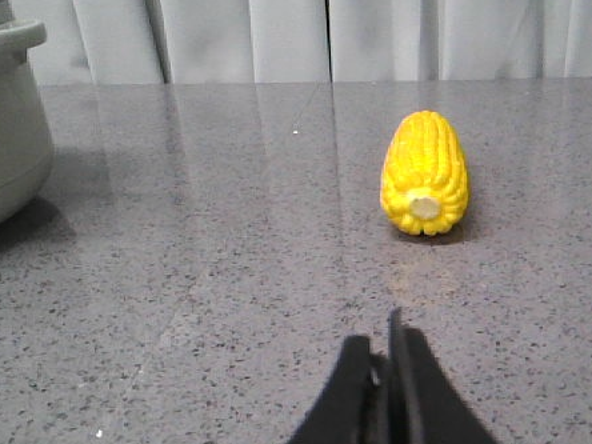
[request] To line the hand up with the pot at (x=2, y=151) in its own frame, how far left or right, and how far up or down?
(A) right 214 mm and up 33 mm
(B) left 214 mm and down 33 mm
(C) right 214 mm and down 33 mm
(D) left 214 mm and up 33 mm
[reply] B
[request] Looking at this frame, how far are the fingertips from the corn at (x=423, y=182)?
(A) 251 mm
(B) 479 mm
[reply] A
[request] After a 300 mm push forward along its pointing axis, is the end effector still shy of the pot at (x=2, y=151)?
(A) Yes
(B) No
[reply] B
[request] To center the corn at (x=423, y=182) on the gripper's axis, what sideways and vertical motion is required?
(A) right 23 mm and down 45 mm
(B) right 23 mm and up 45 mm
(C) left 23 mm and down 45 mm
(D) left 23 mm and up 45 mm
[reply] A
